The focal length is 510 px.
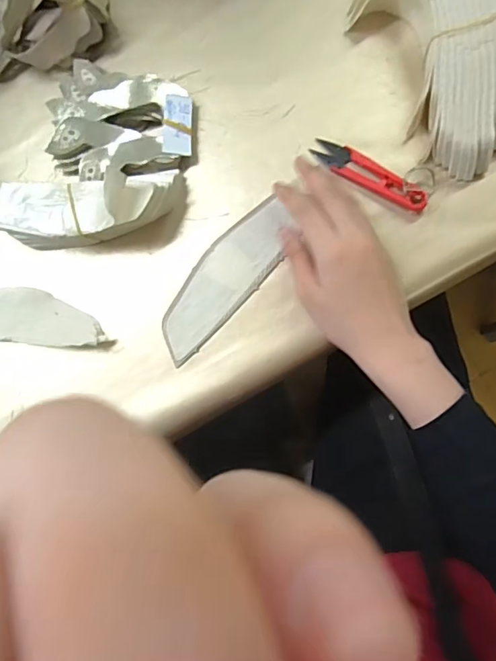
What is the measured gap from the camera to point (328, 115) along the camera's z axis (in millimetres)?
430

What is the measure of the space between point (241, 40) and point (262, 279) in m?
0.211

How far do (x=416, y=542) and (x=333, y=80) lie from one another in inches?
16.08

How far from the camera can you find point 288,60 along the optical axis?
43.6 centimetres

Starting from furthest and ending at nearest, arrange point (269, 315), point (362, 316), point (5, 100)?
point (5, 100) > point (269, 315) > point (362, 316)

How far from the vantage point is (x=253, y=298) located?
1.388 feet

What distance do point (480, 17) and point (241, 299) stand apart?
10.79 inches

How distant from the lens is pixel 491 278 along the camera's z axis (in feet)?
3.411

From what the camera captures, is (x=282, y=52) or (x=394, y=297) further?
(x=282, y=52)

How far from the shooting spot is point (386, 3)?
41.1 centimetres

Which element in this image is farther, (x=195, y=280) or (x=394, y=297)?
(x=195, y=280)

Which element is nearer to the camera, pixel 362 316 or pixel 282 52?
pixel 362 316

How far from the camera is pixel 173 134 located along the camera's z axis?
1.396 feet

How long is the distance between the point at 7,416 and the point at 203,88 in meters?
0.333

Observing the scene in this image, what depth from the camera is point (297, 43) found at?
43.5 cm

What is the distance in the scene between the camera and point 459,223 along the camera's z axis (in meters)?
0.406

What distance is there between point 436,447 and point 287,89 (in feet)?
1.109

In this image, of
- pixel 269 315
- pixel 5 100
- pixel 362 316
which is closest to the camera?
pixel 362 316

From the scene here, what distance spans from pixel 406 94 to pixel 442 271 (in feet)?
0.494

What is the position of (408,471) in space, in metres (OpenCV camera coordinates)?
(0.150, 0.131, 0.474)

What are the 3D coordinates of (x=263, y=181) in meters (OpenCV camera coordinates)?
(0.013, -0.127, 0.430)

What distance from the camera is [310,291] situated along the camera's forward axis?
377 millimetres

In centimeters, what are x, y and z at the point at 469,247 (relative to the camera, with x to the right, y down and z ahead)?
(17.7, -6.6, 40.6)
